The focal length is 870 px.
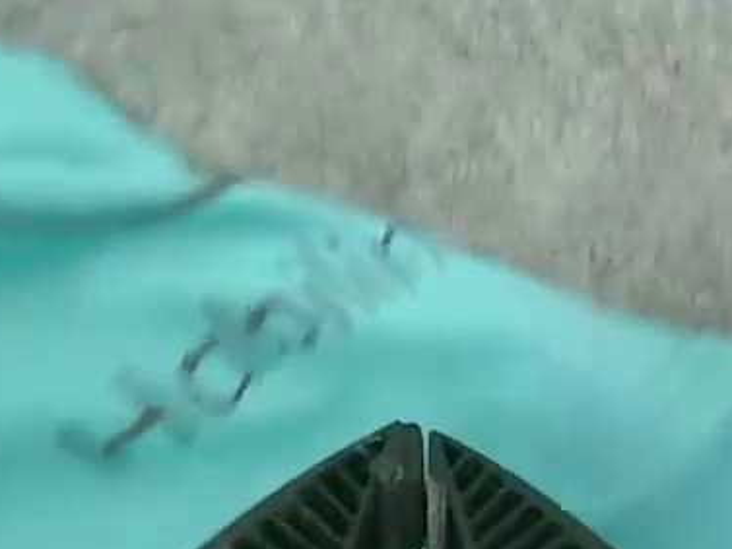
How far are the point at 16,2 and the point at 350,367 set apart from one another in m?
0.09

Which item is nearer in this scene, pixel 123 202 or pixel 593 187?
pixel 123 202

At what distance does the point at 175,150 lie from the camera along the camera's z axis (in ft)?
0.58

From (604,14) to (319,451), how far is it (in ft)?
0.38

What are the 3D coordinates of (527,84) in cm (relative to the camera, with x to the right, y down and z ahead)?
(3.5, -4.2, 19.2)

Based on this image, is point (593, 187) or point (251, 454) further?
point (593, 187)

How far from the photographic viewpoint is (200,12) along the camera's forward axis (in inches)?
7.02

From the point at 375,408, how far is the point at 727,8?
128 millimetres

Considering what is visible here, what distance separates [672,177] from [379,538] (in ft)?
0.40

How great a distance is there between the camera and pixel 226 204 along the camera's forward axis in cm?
17.0

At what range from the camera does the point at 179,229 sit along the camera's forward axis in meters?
0.17

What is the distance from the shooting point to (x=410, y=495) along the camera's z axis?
4.70 inches

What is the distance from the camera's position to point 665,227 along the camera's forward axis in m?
0.20

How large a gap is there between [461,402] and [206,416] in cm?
4.9

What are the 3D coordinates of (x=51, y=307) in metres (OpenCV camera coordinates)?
(-0.054, 0.006, 0.161)

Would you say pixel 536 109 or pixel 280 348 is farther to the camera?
pixel 536 109

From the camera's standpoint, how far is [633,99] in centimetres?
19.8

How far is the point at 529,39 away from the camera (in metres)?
0.19

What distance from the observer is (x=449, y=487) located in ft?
0.38

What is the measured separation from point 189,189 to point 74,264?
2.4 cm

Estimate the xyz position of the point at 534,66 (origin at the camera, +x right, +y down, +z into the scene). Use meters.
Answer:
(0.037, -0.046, 0.193)
